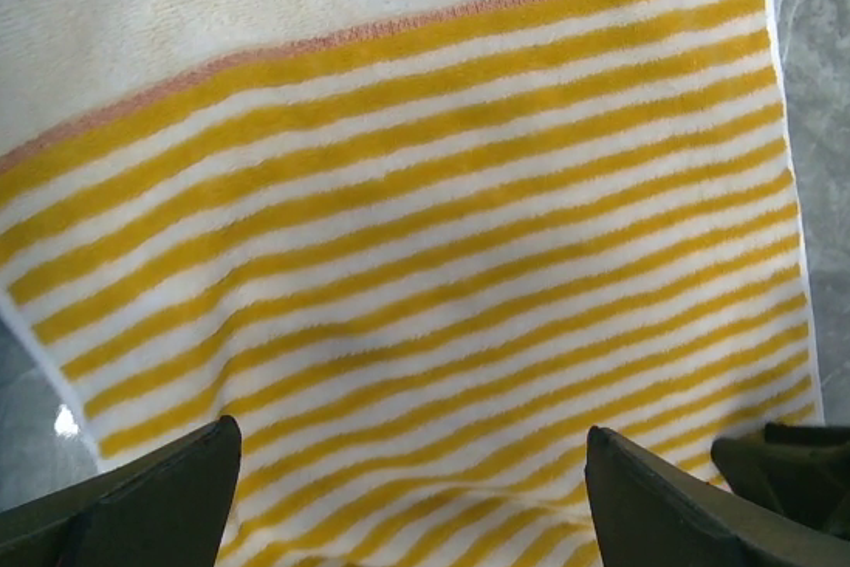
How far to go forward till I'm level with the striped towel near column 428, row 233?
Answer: 11.7 centimetres.
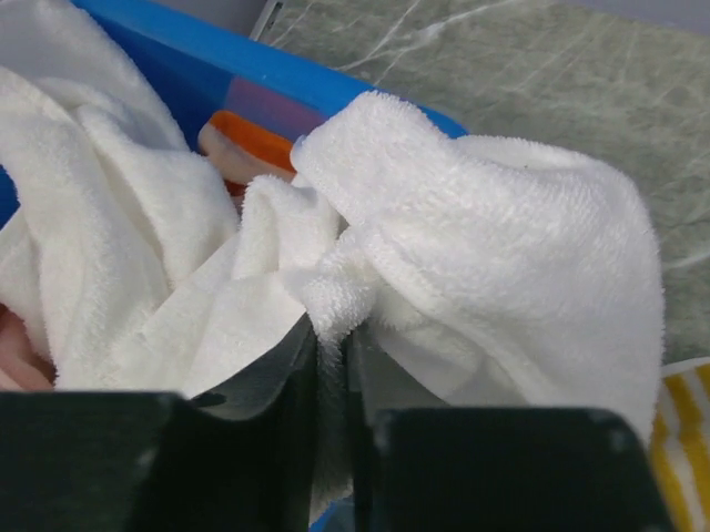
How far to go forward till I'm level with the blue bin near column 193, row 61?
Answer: 15.0 centimetres.
